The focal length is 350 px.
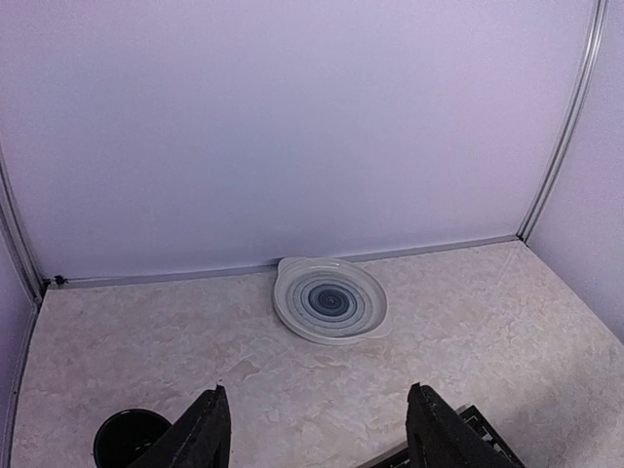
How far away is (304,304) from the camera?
0.54m

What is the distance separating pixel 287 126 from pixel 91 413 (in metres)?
0.49

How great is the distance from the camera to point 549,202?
2.668 feet

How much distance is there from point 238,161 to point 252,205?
8.4 cm

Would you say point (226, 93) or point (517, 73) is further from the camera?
point (517, 73)

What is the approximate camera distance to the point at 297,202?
0.59 meters

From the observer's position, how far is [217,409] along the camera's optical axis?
3.34 inches

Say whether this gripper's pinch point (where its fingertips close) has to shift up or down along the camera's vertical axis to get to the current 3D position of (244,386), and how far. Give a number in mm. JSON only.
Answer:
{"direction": "down", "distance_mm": 147}

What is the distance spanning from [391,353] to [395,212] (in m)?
0.30

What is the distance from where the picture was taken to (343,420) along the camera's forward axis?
0.39 metres

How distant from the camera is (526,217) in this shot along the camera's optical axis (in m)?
0.87

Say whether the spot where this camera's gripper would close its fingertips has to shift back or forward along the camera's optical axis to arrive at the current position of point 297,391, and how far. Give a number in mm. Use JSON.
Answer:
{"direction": "forward", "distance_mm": 326}

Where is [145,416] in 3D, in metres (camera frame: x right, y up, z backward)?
(-0.166, -0.180, -0.280)

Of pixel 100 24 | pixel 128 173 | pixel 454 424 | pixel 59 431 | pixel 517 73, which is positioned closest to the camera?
pixel 454 424

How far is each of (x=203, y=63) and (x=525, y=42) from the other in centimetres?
61.5

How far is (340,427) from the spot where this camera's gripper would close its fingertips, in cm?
34.6

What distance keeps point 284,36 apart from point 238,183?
0.24 metres

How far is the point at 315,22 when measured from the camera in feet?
1.39

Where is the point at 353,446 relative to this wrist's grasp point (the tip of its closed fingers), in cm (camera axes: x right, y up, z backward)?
(4.7, -20.5, -26.7)

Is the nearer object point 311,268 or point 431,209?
point 311,268

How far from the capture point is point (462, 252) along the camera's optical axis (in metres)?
0.75

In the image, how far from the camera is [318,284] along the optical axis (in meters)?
0.58

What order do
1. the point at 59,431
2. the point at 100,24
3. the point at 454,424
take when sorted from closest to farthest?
the point at 454,424 → the point at 59,431 → the point at 100,24

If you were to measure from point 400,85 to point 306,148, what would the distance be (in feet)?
0.62

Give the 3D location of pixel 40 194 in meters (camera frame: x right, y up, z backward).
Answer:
(-0.429, 0.063, -0.422)

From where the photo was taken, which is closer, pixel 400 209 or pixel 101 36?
pixel 101 36

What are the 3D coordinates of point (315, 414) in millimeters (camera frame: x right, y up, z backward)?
(3, -227, -393)
